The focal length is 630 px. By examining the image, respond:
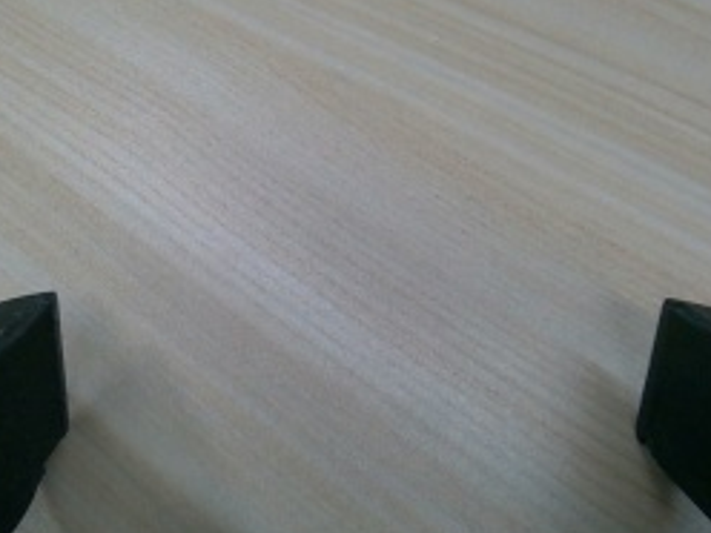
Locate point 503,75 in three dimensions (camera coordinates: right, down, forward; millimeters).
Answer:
(32, -41, 139)

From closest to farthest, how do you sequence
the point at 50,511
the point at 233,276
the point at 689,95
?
the point at 50,511, the point at 233,276, the point at 689,95

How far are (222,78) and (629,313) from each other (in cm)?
9.2

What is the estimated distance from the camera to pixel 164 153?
4.80 inches

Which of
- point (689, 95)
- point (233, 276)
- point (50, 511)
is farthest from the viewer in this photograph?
point (689, 95)

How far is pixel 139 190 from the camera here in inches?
4.62

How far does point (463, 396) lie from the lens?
0.105m

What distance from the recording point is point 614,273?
11.9 centimetres

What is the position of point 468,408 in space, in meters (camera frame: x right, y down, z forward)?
(0.018, 0.023, 0.105)

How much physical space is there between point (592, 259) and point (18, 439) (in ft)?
0.326

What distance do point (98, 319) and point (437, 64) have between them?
89 millimetres

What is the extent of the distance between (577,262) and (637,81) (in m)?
0.049

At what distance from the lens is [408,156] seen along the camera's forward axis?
0.127 m

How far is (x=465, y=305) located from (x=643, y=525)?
43 millimetres

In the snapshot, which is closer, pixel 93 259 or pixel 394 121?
pixel 93 259

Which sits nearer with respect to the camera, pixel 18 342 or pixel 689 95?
pixel 18 342

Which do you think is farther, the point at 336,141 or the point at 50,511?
the point at 336,141

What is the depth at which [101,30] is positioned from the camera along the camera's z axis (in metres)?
0.136

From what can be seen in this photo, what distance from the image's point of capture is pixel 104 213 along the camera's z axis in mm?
114

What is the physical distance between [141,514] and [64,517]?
1.2cm

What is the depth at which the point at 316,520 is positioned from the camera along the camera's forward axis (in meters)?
0.094

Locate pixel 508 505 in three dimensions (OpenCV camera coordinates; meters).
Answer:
(0.023, 0.037, 0.098)

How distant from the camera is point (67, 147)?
0.120 meters
